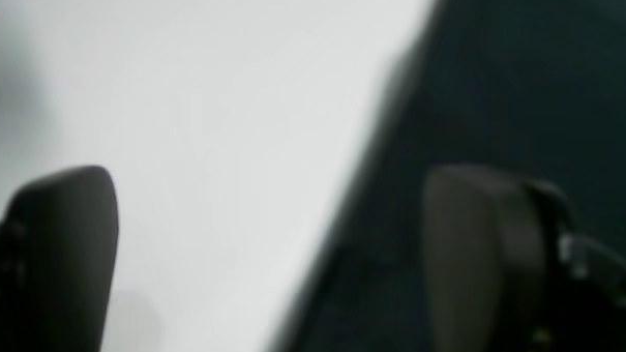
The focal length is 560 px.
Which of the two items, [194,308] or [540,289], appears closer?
[540,289]

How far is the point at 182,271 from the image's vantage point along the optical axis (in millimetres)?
232

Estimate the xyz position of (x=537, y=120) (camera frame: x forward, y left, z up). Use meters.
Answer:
(0.288, -0.111, 0.027)

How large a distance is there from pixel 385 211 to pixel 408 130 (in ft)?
0.138

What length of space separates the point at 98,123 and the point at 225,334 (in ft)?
0.344

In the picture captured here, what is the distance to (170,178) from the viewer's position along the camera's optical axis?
9.51 inches

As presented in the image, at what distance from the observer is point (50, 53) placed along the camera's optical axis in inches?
9.42

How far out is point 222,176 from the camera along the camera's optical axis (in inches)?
9.76

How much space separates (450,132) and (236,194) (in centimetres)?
10.7

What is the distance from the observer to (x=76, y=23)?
0.806ft

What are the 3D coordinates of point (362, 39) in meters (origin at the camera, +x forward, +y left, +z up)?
(0.280, -0.023, 0.066)

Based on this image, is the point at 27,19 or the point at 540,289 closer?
the point at 540,289

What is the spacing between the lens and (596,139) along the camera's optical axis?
0.293m

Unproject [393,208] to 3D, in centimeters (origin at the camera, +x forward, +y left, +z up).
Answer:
(25.6, -3.6, -1.5)

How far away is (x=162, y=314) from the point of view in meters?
0.225

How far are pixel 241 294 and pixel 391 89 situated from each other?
0.121m

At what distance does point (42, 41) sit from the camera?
0.240 meters

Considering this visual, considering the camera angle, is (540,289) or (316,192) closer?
(540,289)

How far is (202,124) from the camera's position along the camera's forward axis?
9.88 inches

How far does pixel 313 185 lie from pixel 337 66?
0.060 meters

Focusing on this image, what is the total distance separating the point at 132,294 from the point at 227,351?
0.045 m
